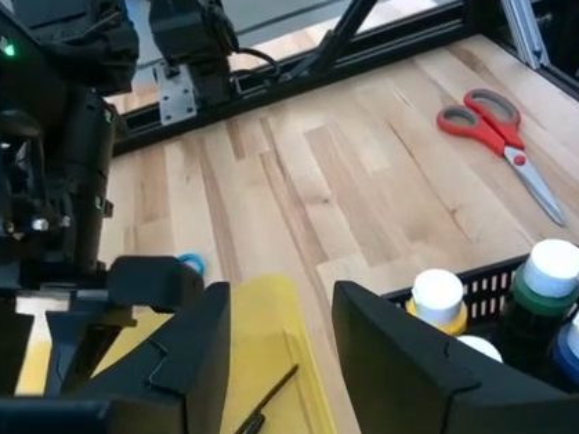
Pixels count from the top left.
Lining the jaws up with the yellow-topped bottle requires a translation of 10 centimetres to the right and 7 centimetres down.
Looking down the gripper's axis, the fingertips are behind the yellow-topped bottle by 12 centimetres.
